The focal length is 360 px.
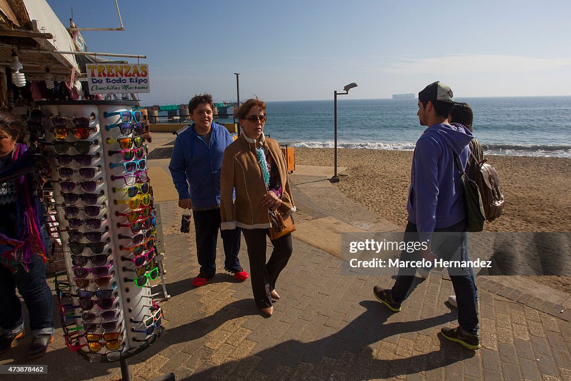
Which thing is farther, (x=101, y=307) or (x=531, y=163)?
(x=531, y=163)

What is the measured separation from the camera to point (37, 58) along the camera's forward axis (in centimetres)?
596

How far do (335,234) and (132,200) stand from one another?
13.3ft

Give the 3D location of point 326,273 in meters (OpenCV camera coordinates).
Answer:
(0.48, 0.97, 4.26)

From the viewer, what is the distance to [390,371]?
8.71ft

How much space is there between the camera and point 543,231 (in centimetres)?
664

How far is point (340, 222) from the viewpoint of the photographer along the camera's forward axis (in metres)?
6.48

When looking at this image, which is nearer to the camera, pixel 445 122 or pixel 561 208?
pixel 445 122

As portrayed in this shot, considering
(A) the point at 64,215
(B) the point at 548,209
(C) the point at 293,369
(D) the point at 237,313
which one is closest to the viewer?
(A) the point at 64,215

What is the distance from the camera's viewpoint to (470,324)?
9.36 feet

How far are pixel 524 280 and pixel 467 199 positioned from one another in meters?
2.07

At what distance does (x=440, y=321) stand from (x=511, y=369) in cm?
69

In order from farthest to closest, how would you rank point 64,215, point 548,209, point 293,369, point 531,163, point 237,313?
point 531,163 > point 548,209 > point 237,313 > point 293,369 > point 64,215

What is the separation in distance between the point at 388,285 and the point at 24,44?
18.1 ft

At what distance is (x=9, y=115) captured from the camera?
2.58 meters

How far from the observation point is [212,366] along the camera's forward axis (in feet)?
8.92

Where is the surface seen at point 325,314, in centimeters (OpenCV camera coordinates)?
(38, 116, 339)

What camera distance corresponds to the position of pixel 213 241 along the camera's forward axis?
3938mm

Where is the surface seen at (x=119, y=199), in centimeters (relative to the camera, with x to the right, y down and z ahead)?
(-94, 5, 205)

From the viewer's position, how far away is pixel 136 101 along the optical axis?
2.12 meters

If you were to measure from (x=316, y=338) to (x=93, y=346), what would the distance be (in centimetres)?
167

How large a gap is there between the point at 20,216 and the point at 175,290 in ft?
5.62

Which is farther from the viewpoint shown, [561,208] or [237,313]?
[561,208]
